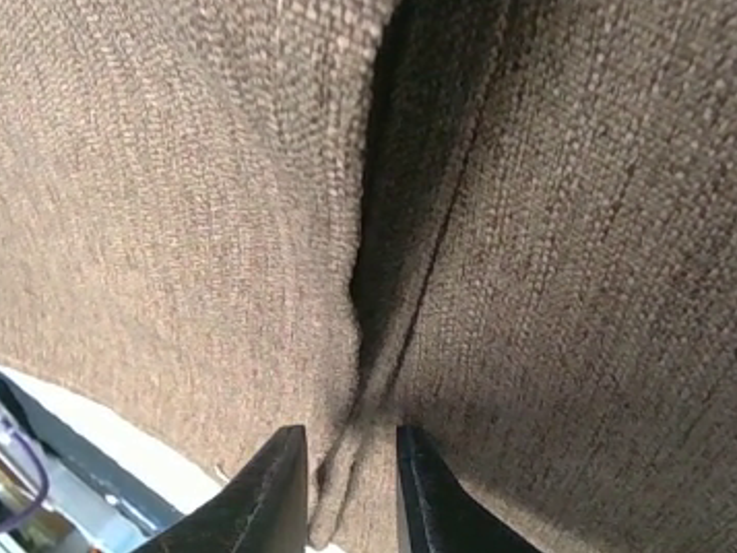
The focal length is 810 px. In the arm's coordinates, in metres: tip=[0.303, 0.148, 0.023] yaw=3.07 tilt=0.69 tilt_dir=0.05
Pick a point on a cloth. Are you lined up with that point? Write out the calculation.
Cloth: pixel (610, 164)
Spot straight below the gripper: (378, 415)
Error right in the image ~ 0.029 m
Error up in the image ~ 0.079 m
Image right, in the arm's axes = (cos(yaw), sin(yaw)) = (cos(3.07), sin(3.07)) = (-0.997, 0.072)
Image up, in the arm's axes = (-sin(yaw), cos(yaw)) = (-0.072, -0.997)
Move = error right * image right + error up * image up = 0.029 * (-0.997, 0.072) + 0.079 * (-0.072, -0.997) = (-0.035, -0.077) m
Target = tip + move = (0.303, 0.148) + (-0.035, -0.077) = (0.268, 0.071) m
Distance to move = sqrt((-0.035)**2 + (-0.077)**2) = 0.085 m
Lined up (within 0.02 m)? 0.085 >= 0.02, so no
